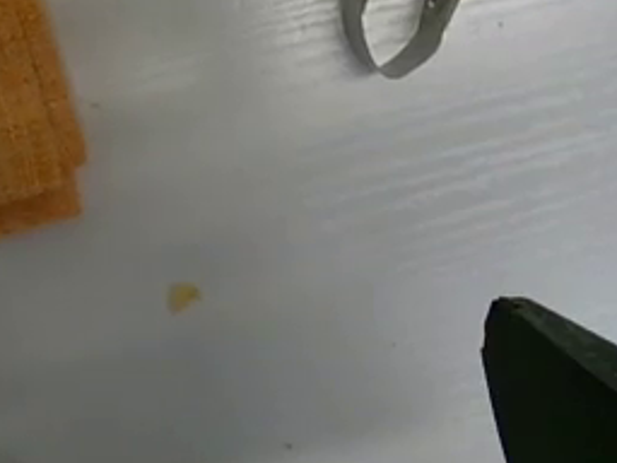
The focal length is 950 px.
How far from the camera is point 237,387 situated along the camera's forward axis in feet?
0.867

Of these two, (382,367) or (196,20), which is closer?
(196,20)

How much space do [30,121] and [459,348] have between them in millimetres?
130

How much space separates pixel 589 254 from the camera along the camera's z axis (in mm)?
264

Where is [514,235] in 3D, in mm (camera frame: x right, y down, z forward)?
(55, 1, 261)

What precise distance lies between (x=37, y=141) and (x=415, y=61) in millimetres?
99

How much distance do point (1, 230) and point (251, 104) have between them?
7.3cm

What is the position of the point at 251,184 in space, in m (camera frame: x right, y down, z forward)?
(-0.015, -0.013, 0.252)

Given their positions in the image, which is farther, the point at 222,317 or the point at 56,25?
the point at 222,317

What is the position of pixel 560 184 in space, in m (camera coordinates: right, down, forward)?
(0.066, -0.013, 0.259)

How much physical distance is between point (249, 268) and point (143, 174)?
0.125ft

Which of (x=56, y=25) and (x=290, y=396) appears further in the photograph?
(x=290, y=396)

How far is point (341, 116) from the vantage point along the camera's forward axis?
0.821 feet

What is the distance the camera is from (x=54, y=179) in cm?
22.5

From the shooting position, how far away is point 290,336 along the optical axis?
0.860 ft

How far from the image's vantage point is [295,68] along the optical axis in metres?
0.246

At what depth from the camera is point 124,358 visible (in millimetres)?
260

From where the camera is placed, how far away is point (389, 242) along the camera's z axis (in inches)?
10.19

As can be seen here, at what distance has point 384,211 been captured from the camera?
257mm

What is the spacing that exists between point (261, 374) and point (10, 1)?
119mm

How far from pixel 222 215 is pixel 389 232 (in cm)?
4.5
